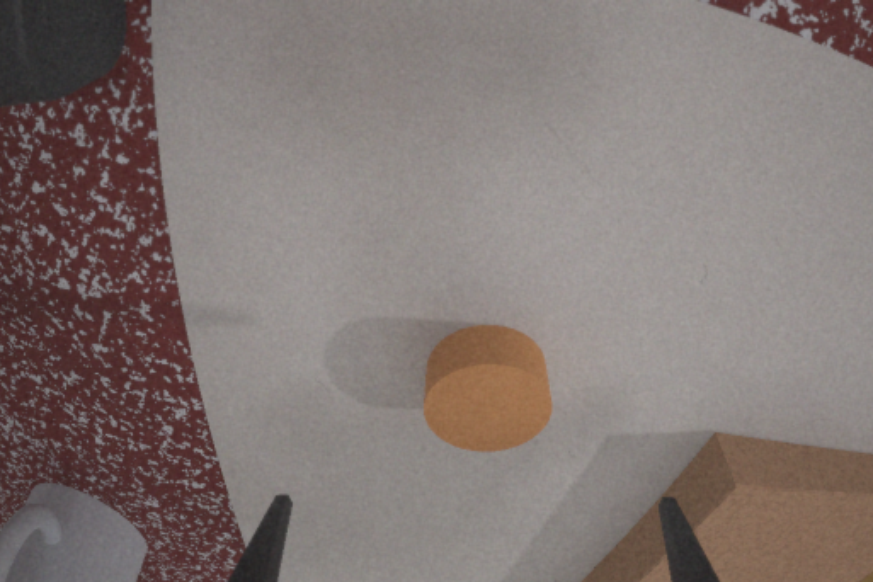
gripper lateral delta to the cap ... right 0.3cm
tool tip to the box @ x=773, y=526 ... 13.1cm
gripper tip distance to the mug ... 19.4cm
